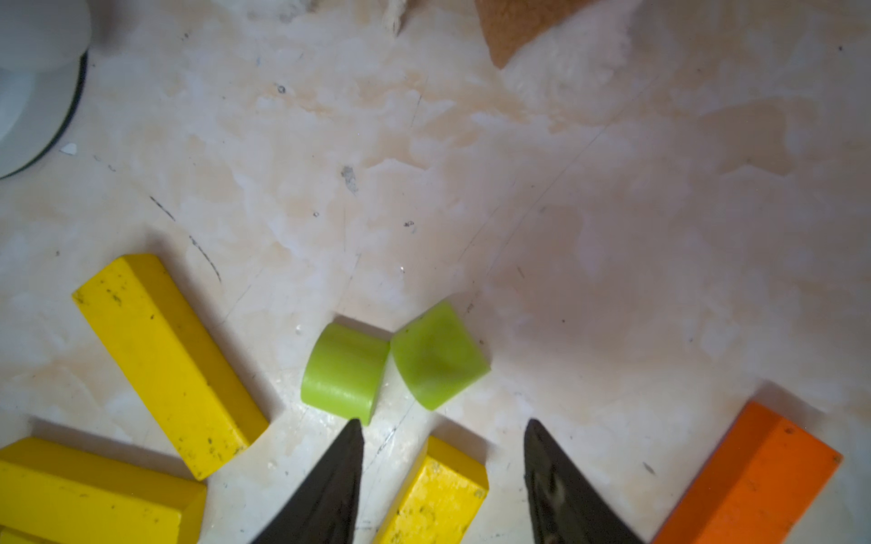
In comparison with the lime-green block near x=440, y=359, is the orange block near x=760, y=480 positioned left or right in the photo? right
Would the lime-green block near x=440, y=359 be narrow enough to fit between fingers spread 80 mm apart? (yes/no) yes
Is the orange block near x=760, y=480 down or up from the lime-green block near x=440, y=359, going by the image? down
